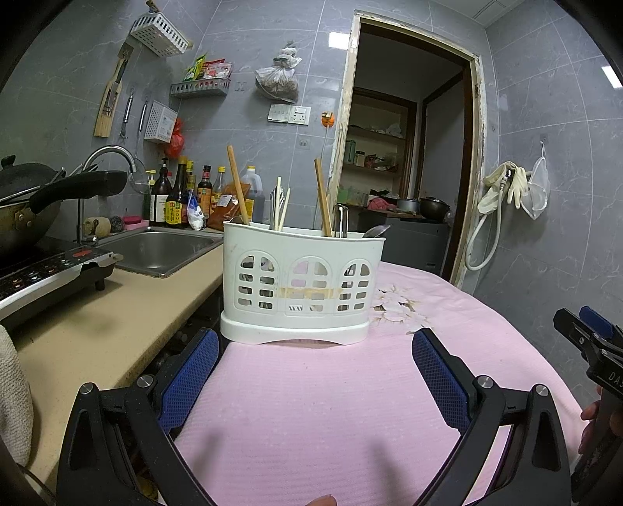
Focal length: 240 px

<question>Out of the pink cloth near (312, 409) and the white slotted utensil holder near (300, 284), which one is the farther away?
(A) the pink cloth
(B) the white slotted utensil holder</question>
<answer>(B)</answer>
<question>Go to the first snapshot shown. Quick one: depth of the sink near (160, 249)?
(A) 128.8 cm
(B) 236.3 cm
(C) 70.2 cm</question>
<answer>(C)</answer>
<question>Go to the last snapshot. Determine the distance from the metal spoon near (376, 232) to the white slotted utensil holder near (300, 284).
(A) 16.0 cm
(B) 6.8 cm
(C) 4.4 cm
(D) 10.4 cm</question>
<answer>(D)</answer>
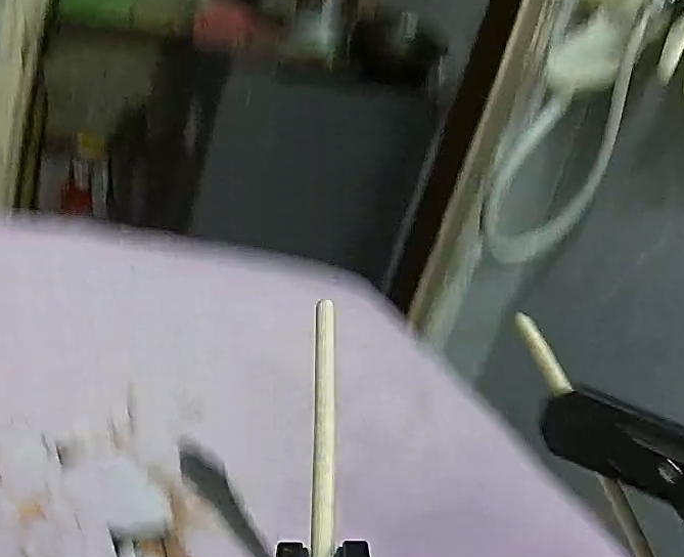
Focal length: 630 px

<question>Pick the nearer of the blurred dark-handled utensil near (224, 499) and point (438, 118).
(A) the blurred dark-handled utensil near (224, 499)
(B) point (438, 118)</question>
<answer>(A)</answer>
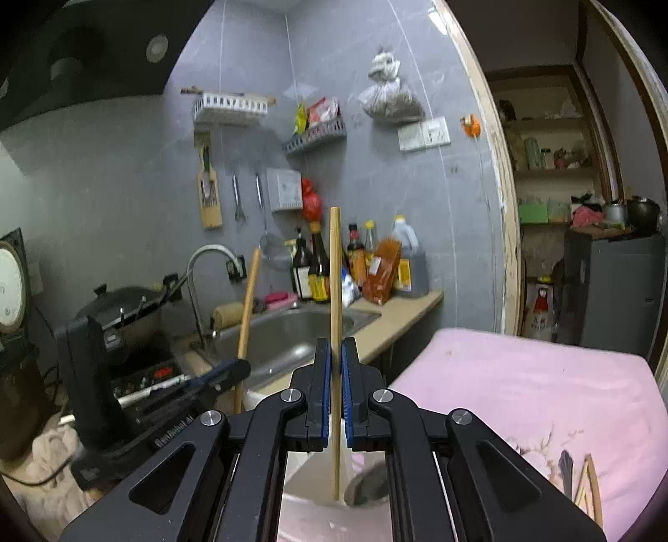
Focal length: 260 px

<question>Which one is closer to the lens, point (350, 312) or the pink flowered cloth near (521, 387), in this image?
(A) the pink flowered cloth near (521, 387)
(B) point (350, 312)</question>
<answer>(A)</answer>
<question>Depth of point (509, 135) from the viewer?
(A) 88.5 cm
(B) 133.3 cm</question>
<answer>(B)</answer>
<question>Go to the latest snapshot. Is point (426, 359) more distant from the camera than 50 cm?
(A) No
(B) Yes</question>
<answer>(A)</answer>
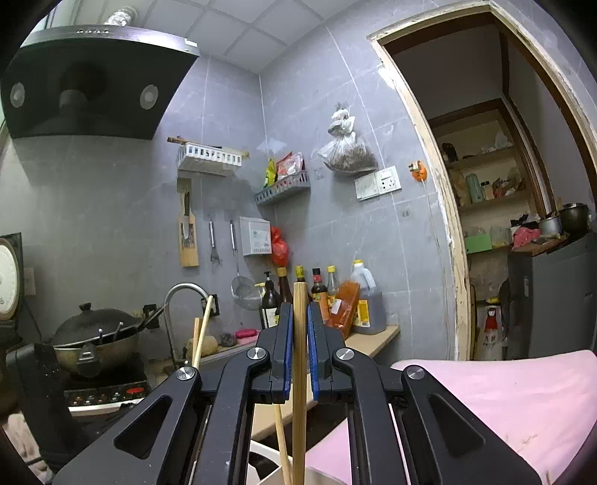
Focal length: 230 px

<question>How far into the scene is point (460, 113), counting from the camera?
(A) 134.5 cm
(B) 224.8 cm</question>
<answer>(A)</answer>
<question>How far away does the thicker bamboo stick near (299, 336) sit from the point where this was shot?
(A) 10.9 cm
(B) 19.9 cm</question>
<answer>(A)</answer>
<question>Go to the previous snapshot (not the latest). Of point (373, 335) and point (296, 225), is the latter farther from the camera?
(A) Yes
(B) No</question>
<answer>(A)</answer>
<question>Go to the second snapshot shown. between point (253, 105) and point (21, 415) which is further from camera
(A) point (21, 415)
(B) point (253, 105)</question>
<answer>(B)</answer>
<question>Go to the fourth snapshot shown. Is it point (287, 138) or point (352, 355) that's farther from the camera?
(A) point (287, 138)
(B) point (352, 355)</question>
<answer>(A)</answer>
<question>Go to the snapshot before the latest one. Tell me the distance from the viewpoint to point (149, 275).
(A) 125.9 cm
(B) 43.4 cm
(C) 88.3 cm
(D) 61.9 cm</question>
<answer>(D)</answer>
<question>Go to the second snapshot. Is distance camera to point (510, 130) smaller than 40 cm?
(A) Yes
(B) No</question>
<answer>(B)</answer>
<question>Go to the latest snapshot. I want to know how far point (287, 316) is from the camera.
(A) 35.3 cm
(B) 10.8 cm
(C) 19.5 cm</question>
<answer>(B)</answer>
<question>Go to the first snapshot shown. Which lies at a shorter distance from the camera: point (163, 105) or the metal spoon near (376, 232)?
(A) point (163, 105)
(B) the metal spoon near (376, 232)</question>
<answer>(B)</answer>
